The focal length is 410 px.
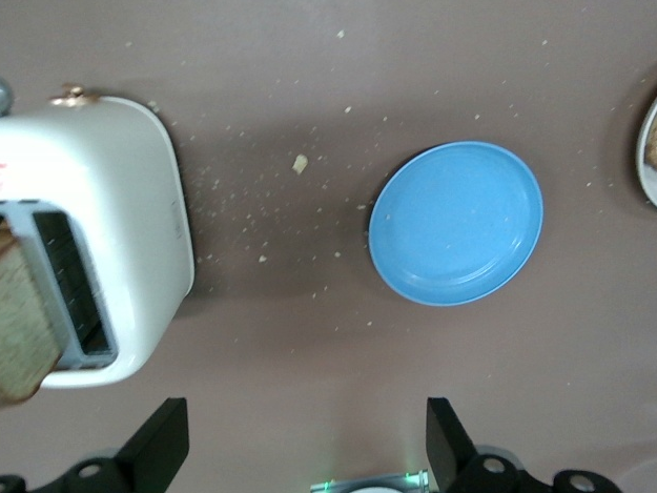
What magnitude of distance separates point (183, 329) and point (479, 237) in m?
0.385

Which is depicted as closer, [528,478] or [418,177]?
[528,478]

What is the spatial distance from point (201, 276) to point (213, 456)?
31.6 centimetres

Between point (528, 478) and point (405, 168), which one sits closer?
point (528, 478)

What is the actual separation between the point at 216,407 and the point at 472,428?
0.389m

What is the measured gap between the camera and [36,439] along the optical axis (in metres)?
0.589

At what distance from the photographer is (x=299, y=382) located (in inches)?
22.26

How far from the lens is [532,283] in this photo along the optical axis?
1.691 feet

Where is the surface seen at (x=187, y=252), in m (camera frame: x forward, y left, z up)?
(0.449, 0.155, -0.007)

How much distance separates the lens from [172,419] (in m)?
0.136

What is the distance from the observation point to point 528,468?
26.10 inches

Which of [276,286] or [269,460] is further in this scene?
[269,460]

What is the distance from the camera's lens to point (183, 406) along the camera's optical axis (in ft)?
0.503

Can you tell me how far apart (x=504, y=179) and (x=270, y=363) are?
1.221 feet

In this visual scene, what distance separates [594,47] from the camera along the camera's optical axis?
403mm

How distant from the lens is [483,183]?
451 mm

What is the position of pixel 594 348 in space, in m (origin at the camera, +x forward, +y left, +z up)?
(0.564, -0.377, -0.145)
